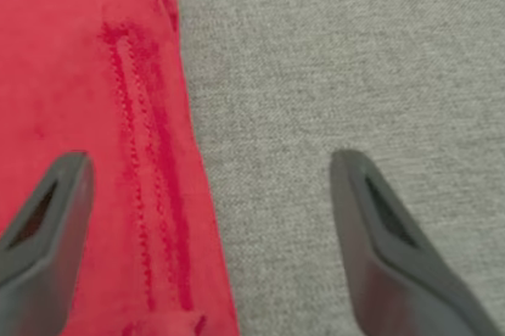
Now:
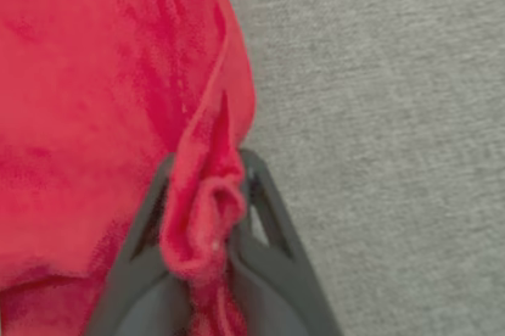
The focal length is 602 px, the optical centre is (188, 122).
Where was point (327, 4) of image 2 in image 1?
out of view
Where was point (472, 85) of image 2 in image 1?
out of view
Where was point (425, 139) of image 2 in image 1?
out of view
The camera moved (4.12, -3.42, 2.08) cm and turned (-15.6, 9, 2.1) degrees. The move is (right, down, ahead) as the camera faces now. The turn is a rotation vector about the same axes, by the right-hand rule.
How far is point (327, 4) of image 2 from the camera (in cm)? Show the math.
Same point in image 1: out of view, so can't triangulate
Depth by eye ≈ 14.3 cm
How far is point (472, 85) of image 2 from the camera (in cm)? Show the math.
Same point in image 1: out of view, so can't triangulate
Depth by eye ≈ 13.6 cm
